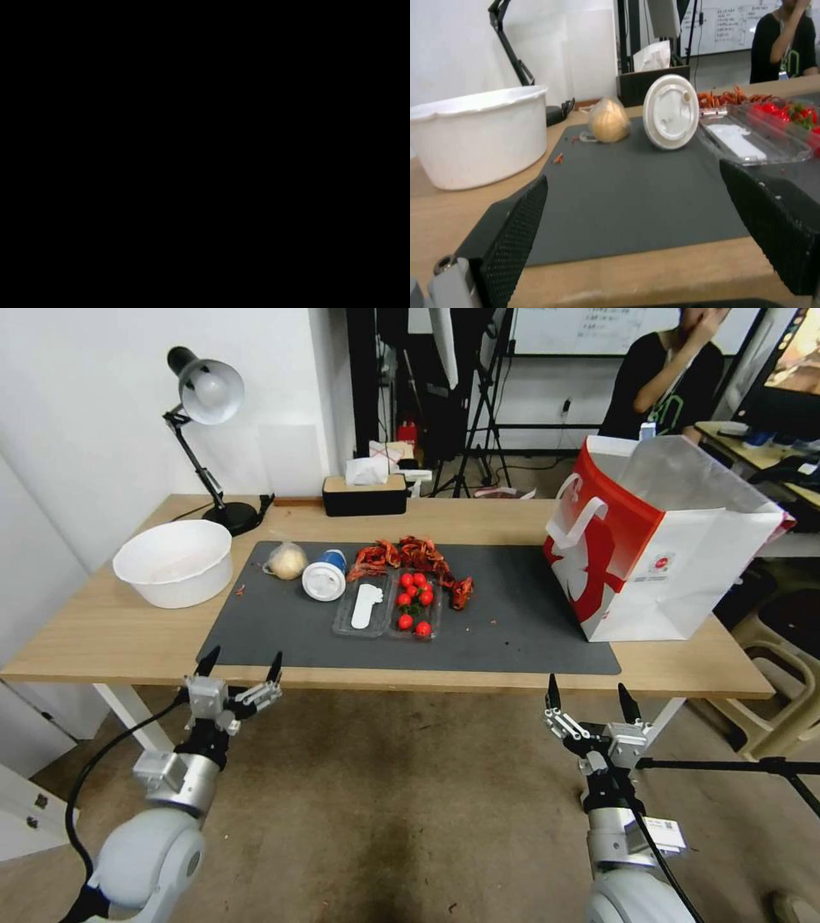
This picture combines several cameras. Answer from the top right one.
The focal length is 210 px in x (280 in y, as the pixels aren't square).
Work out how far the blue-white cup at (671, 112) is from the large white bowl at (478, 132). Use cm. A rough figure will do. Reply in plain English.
approx 28cm
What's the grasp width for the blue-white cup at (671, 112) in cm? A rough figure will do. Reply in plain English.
roughly 9cm
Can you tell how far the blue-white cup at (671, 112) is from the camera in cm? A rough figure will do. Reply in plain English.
Somewhere near 32cm.
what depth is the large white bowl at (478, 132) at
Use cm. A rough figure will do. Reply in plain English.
Approximately 28cm.
